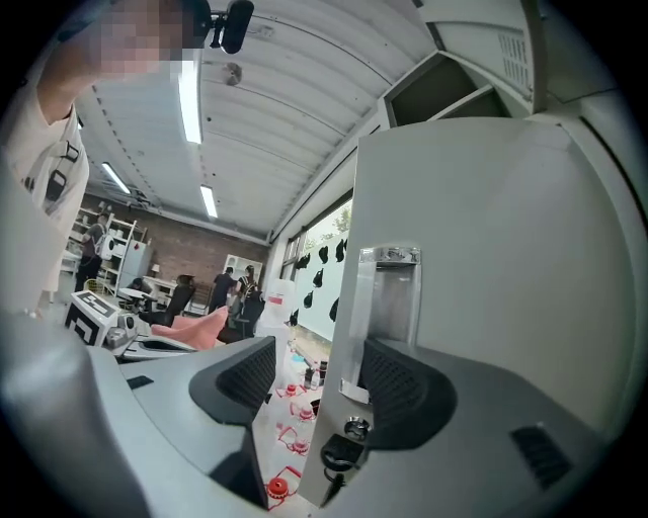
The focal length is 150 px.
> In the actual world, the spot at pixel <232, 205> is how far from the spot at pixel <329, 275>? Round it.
291 centimeters
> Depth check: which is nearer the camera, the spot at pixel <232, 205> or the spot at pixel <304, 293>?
The spot at pixel <304, 293>
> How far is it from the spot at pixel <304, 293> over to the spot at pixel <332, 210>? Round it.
133 centimeters
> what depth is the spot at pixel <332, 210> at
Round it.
220 centimeters
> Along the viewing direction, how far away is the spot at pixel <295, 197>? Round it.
265 centimeters
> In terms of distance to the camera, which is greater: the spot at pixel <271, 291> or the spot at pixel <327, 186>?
The spot at pixel <327, 186>
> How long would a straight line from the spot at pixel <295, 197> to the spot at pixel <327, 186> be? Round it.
97 centimeters
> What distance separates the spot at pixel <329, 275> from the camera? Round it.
182 centimeters
